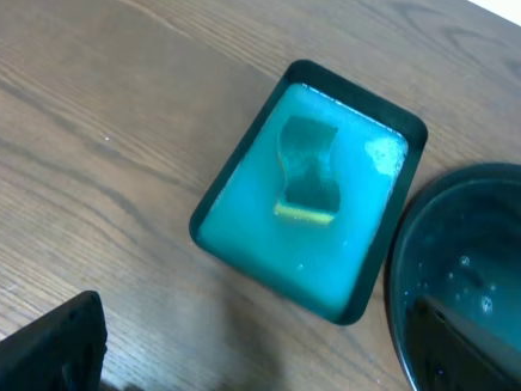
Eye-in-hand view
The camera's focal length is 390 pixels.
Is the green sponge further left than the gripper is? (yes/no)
No.
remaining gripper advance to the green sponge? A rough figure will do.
Roughly 29 centimetres ahead of the tips.
